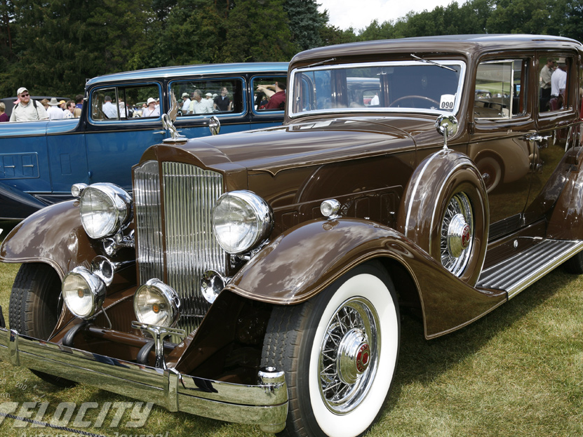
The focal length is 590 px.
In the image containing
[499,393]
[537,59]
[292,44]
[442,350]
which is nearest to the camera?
[499,393]

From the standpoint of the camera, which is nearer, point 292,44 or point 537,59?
point 537,59

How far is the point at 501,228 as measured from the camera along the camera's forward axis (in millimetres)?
4305

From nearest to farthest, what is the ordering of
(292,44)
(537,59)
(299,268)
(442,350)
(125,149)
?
(299,268) < (442,350) < (537,59) < (125,149) < (292,44)

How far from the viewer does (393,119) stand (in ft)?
12.4

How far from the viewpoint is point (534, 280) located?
3.73 m

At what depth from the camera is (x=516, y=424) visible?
8.98 feet

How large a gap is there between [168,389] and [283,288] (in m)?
0.57

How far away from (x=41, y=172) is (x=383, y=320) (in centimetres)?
647

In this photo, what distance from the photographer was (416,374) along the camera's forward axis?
10.9 feet

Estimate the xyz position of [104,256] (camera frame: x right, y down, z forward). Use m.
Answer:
(-1.02, 0.21, 3.24)

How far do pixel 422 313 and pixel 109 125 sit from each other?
6.10 meters

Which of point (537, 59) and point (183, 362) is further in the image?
point (537, 59)

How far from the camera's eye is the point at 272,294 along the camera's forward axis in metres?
2.20

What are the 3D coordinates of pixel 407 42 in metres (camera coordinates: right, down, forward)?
(0.79, -1.20, 3.99)

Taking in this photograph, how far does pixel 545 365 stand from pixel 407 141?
4.99 feet

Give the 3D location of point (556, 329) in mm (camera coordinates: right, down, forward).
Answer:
(1781, 744, 3885)

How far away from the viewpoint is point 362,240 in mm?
2465

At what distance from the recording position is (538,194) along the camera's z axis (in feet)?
15.2

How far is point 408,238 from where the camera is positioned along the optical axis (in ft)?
9.90

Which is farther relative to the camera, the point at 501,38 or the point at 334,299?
the point at 501,38

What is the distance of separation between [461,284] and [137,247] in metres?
1.69

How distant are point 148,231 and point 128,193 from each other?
0.42 metres
